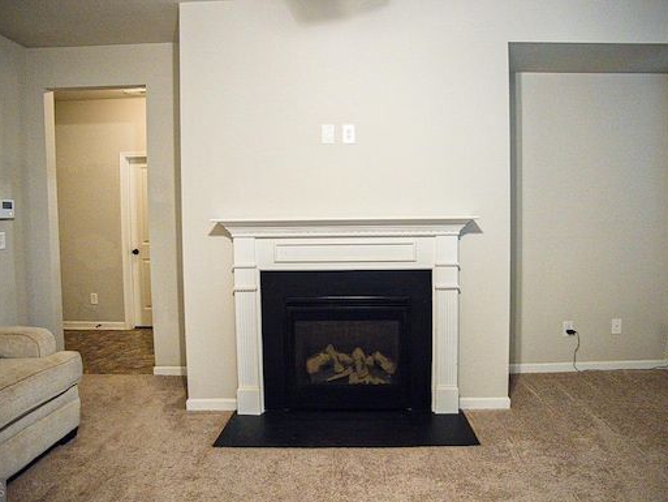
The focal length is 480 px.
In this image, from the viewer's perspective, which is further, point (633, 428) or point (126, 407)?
point (126, 407)

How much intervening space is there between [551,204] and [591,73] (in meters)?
1.00

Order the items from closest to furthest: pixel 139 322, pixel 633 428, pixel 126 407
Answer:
pixel 633 428, pixel 126 407, pixel 139 322

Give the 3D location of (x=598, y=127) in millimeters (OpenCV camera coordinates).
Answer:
(1975, -923, 3511)

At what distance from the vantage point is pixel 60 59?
3.63 m

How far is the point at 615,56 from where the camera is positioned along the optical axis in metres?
3.11

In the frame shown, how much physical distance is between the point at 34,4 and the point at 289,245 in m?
2.09

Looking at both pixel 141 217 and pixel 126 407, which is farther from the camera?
pixel 141 217

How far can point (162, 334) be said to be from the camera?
3739 mm

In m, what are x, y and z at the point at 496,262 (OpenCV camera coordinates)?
(1.00, 0.07, 2.92)

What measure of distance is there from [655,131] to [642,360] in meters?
1.74

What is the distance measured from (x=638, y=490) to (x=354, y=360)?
154cm

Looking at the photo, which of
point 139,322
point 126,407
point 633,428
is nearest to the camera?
point 633,428

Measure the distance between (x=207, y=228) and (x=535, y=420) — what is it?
227 centimetres

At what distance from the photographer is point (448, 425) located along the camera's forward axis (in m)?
2.71

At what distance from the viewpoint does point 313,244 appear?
2.85m

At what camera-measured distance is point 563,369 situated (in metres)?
3.61

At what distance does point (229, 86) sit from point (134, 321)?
11.3 feet

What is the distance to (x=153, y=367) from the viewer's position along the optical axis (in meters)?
4.02

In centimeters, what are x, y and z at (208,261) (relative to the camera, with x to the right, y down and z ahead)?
(-77, 6, 299)

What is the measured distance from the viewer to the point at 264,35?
288 centimetres

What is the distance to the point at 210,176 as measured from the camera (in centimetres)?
295

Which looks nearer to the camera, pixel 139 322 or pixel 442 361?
pixel 442 361
